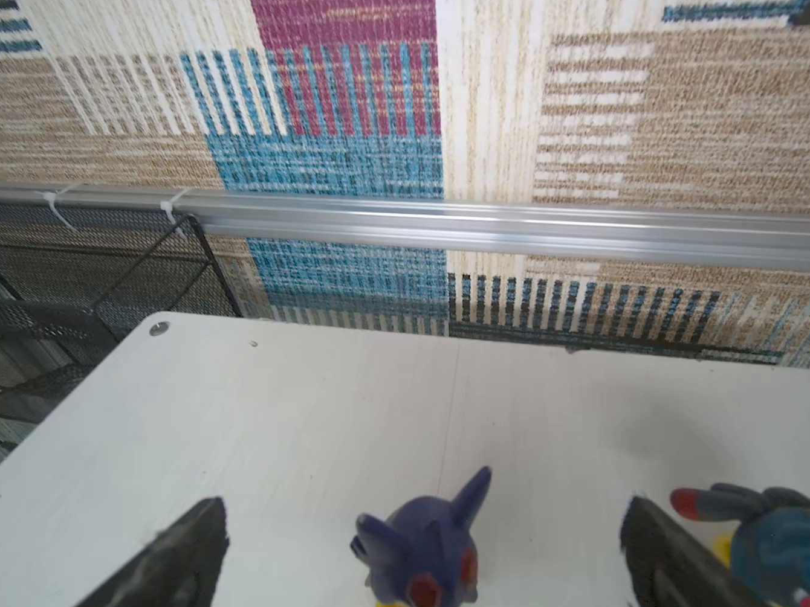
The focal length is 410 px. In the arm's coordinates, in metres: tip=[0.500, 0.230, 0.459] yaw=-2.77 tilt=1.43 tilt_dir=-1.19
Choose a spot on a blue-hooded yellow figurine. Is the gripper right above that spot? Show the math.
Blue-hooded yellow figurine: at (417, 551)
Going straight down, the gripper lands at: (430, 606)
Error right in the image ≈ -0.002 m
Error up in the image ≈ 0.011 m
Image right, in the arm's axes = (cos(yaw), sin(yaw)) = (cos(-2.77), sin(-2.77)) = (-0.932, -0.363)
Image up, in the arm's axes = (-sin(yaw), cos(yaw)) = (0.363, -0.932)
Move = error right × image right + error up × image up = -0.002 × (-0.932, -0.363) + 0.011 × (0.363, -0.932) = (0.006, -0.010) m
Target = tip + move = (0.500, 0.230) + (0.006, -0.010) = (0.506, 0.220) m
Distance to move = √(0.006² + (-0.010)²) = 0.012 m
Lined up (within 0.02 m)? 0.012 < 0.02, so yes
